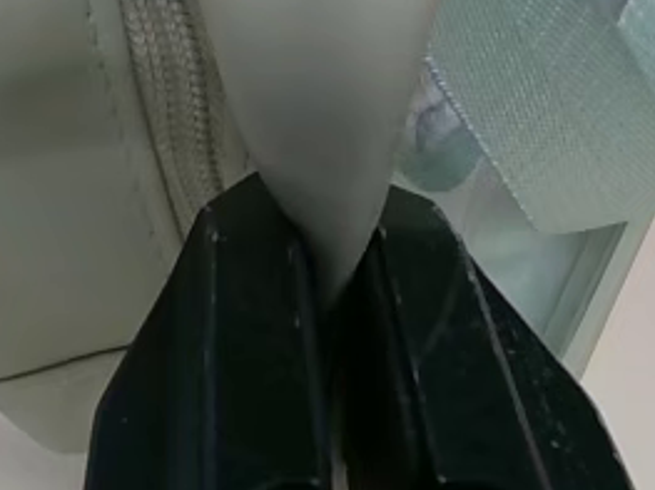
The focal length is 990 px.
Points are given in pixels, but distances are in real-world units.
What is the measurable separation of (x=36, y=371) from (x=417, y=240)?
0.07 metres

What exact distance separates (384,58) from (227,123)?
0.03 meters

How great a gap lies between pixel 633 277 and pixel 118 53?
161 mm

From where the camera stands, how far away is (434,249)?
0.246ft

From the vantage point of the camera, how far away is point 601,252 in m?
0.22

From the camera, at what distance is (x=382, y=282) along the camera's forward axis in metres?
0.07

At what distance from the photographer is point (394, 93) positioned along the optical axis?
7.3 centimetres

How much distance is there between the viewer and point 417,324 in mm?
70

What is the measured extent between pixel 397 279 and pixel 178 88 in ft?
0.11

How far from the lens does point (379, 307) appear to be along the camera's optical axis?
0.07 metres

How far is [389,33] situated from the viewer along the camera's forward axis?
0.07 meters

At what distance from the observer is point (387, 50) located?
71 millimetres

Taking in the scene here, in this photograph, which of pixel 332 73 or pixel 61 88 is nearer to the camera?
pixel 332 73

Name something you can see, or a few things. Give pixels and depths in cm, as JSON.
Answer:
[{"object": "zipper", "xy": [153, 68], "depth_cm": 9.2}]

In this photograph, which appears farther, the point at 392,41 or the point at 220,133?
the point at 220,133

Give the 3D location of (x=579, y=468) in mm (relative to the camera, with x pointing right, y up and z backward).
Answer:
(16, -14, -66)

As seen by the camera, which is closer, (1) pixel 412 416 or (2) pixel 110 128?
(1) pixel 412 416

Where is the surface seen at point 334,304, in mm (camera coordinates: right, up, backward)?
(0, -5, -81)
